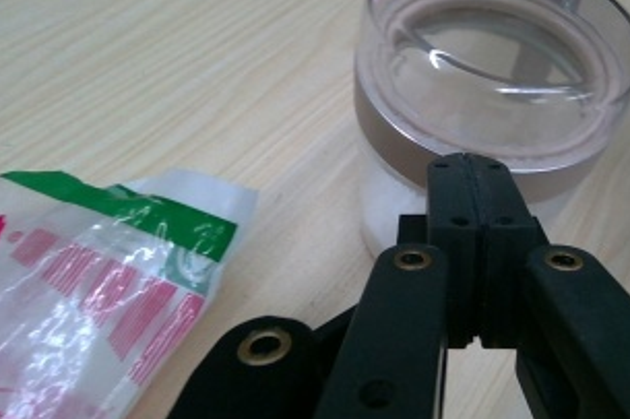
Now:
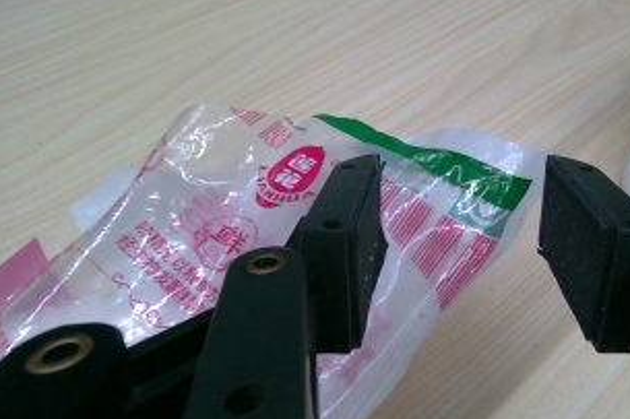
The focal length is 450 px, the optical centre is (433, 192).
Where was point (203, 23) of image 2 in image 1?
out of view
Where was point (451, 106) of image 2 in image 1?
[228, 125]
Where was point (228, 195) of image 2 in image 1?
out of view
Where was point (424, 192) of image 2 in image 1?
[129, 252]
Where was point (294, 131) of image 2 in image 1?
out of view
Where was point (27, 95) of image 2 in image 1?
out of view
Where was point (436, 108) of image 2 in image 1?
[211, 129]
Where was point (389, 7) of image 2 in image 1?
[159, 15]
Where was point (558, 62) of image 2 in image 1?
[350, 61]
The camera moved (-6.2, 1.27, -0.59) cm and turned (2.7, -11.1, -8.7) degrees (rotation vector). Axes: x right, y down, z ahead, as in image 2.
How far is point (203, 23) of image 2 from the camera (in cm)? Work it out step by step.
Same point in image 1: out of view, so can't triangulate
Depth by eye ≈ 28.2 cm
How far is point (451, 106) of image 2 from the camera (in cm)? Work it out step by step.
Same point in image 1: (228, 125)
Lens distortion: small
With the camera's turn undone = (228, 125) rotated by (-2.7, 11.1, 8.7) degrees = (336, 128)
Disparity in x = 336 - 451 = -115 px
Pixels from centre = 336 - 433 = -97 px
Depth = (focal length · move right - pixels from centre · move ahead) / disparity = (450 · (-6.2) - (-97) · (-0.59)) / (-115) = (-2790 - 57.23) / (-115) = -2847.23 / (-115) = 24.8 cm
